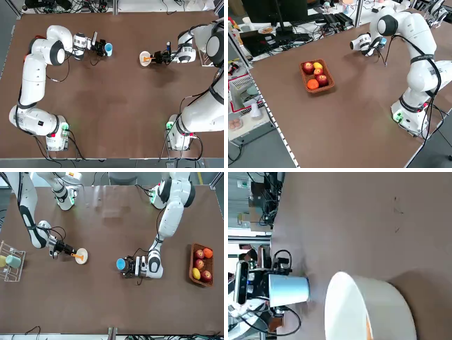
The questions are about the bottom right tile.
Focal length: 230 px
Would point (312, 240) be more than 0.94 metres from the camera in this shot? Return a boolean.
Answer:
False
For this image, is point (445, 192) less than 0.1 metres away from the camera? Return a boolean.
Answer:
False
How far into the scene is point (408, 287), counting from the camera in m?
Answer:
0.190 metres.
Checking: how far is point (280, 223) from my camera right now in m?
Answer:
1.089 metres.
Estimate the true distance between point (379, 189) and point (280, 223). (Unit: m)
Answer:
0.906 metres.
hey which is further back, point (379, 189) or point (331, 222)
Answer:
Point (331, 222).
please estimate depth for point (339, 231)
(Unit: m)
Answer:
0.352 metres.
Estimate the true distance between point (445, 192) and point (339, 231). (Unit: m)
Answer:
0.212 metres.
